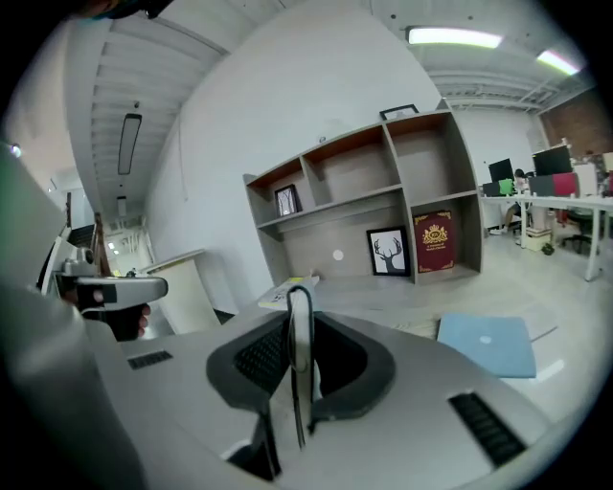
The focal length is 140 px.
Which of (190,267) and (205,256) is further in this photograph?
(205,256)

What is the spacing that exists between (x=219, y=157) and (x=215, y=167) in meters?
0.086

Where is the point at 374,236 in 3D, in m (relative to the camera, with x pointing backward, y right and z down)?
(-0.562, 0.279, -0.024)

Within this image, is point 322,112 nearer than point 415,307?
No

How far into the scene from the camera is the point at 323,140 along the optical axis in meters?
0.464

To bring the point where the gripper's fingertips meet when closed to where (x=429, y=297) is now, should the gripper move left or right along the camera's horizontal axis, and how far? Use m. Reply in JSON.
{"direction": "right", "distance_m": 0.375}

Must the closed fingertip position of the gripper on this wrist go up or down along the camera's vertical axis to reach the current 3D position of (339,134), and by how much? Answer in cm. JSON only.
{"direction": "up", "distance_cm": 43.7}

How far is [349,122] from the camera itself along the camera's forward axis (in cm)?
49.9

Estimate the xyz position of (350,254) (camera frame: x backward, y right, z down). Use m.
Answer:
(-0.641, 0.195, 0.052)

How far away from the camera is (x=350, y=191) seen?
0.579 m

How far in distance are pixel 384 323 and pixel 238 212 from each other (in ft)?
3.107

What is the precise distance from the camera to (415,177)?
45.5cm

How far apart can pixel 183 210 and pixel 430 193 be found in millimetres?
1988

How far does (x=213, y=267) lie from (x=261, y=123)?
1213 mm

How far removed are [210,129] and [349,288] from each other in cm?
147.2

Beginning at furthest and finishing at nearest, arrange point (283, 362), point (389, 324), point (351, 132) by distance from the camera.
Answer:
point (351, 132)
point (389, 324)
point (283, 362)

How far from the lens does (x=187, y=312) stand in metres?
0.679

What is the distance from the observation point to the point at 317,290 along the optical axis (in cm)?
61.5

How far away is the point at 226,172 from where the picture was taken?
858mm

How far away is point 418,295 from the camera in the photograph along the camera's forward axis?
0.374 m

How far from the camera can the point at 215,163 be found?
888mm

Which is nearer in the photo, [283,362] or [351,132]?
[283,362]

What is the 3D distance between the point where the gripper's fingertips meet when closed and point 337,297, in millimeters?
457

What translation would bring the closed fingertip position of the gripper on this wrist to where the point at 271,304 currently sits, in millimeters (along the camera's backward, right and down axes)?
(-446, -137, 200)

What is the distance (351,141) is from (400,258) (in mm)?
484

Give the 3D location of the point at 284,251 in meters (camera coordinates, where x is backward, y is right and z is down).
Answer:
(-0.789, -0.122, 0.047)

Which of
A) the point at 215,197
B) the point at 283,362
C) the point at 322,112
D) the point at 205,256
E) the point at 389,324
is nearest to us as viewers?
the point at 283,362
